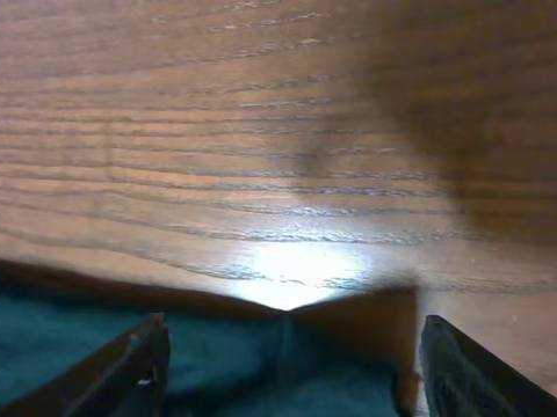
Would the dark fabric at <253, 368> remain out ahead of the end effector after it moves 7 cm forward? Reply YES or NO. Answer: NO
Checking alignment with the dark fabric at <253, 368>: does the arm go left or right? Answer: left
